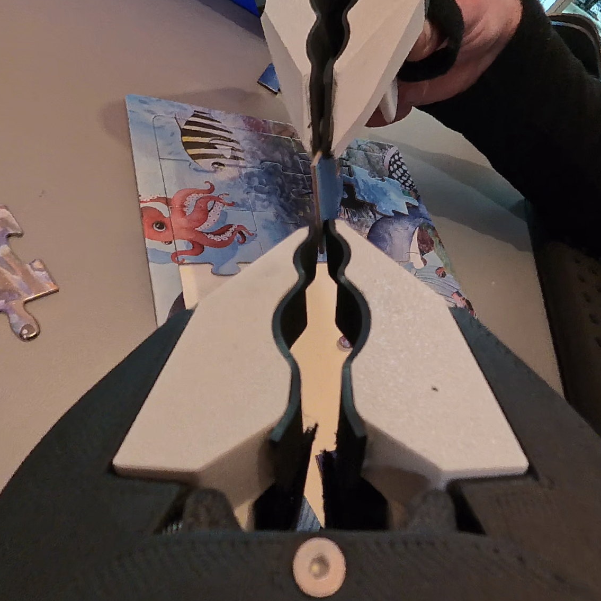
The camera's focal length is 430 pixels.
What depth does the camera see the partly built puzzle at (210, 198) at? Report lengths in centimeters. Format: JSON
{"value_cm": 24.1}

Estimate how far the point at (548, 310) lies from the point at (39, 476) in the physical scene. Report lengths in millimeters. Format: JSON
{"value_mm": 370}

